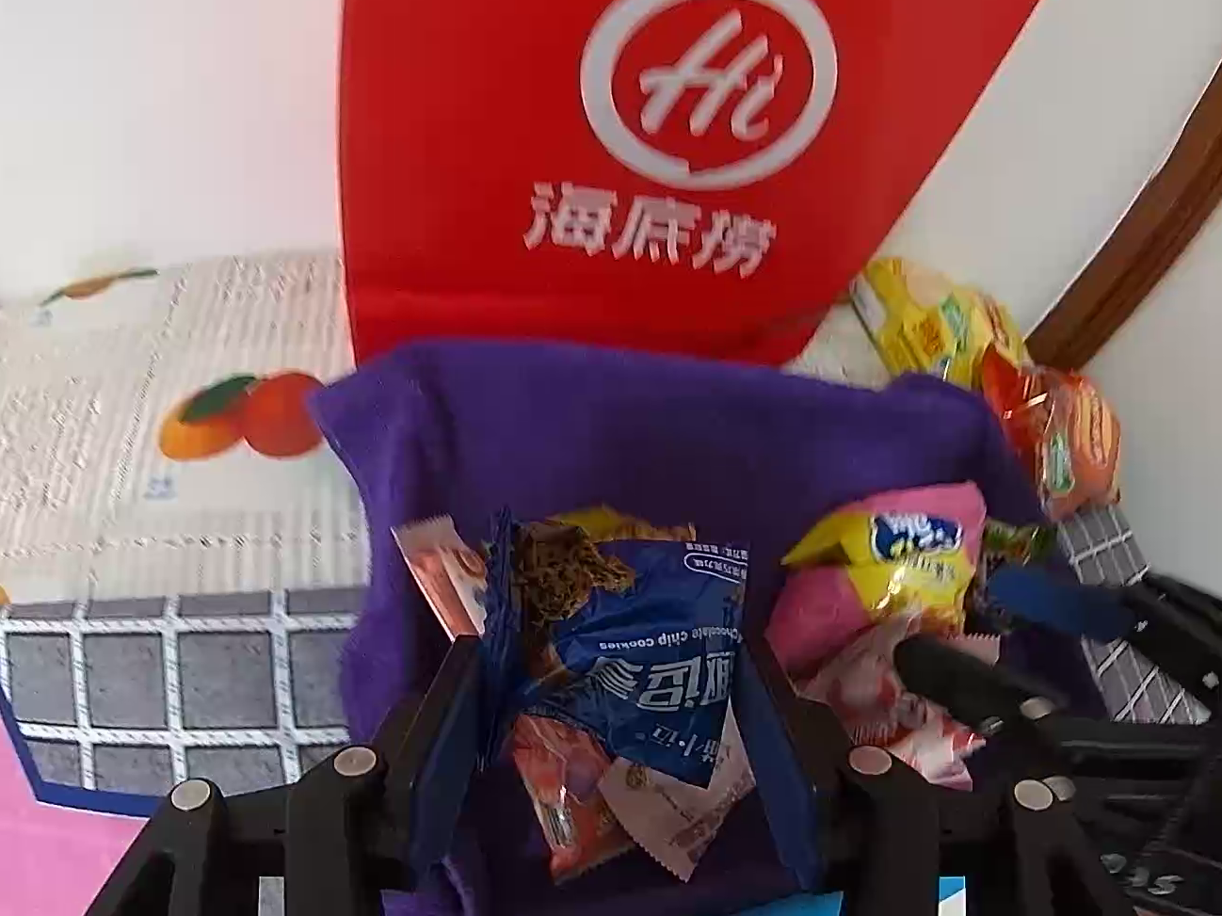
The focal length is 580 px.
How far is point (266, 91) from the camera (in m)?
0.187
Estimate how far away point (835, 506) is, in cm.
26.4
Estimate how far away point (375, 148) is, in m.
0.144
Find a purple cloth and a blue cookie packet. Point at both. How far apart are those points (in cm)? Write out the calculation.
Purple cloth: pixel (460, 428), depth: about 21.4 cm
Blue cookie packet: pixel (649, 653), depth: about 10.3 cm
Offset in the image plane: about 8.5 cm
Depth offset = 21.4 - 10.3 = 11.1 cm
Total distance = sqrt(offset in the image plane^2 + depth offset^2) = sqrt(8.5^2 + 11.1^2) = 14.0 cm
